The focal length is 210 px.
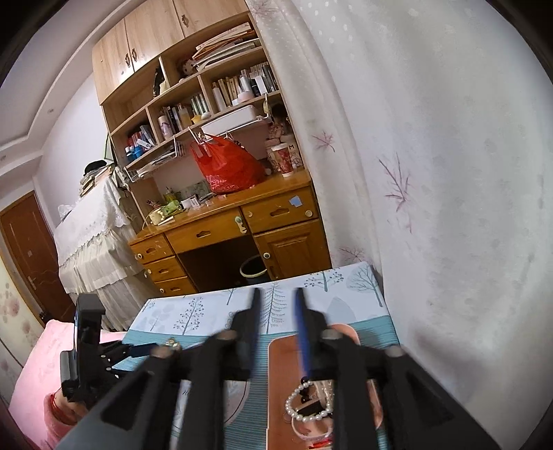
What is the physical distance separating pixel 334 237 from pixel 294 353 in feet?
1.406

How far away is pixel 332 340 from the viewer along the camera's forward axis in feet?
0.258

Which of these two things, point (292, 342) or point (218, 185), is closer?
point (292, 342)

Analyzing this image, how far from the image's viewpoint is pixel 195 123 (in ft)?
3.372

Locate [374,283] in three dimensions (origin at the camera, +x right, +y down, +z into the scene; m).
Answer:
(0.191, 0.088, 0.379)

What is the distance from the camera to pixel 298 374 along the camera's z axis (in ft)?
0.884

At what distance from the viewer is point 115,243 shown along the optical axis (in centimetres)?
114.6

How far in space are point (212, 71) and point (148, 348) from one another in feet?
4.252

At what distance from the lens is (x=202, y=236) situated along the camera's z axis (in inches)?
42.26

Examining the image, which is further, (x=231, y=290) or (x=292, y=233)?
(x=292, y=233)

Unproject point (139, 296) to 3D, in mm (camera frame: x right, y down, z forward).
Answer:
(-983, 409, 1231)

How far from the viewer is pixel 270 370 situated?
0.249 metres

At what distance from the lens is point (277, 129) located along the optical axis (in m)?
1.180

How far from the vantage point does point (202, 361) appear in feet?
0.208

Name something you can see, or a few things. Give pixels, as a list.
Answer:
- pearl bracelet [307,401]

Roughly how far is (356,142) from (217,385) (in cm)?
23.1

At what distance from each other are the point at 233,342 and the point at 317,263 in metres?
1.042

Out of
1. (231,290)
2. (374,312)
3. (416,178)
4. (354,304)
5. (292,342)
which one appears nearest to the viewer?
(416,178)
